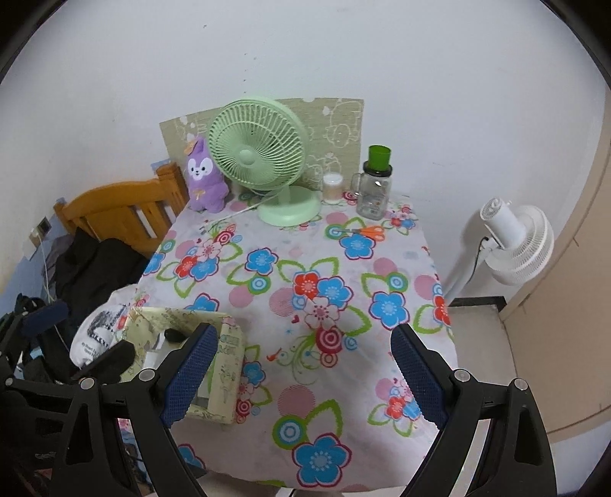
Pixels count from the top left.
How much extra distance from the camera does point 468,291 have compared with point 317,433?
A: 126.5 cm
B: 78.2 cm
B: 78.2 cm

Let me know the depth of point 210,88.
A: 46.7 cm
B: 66.4 cm
C: 32.8 cm
D: 23.1 cm
A: 46.7 cm

From the camera's point of view, which is nearer: point 312,76 or point 395,148?
A: point 312,76
B: point 395,148
A: point 312,76

Along the viewing direction, how far away is point 409,91?
A: 12.1 cm
B: 18.6 cm
C: 28.5 cm
D: 43.6 cm
D: 43.6 cm

If I'm looking through this camera, how far away is point 373,306?
A: 168.7 cm
B: 42.3 cm
C: 84.5 cm
B: 42.3 cm

Compute the norm of the vector from point 395,148 to point 210,88.
A: 37.3 cm
B: 53.6 cm
C: 77.0 cm
B: 53.6 cm

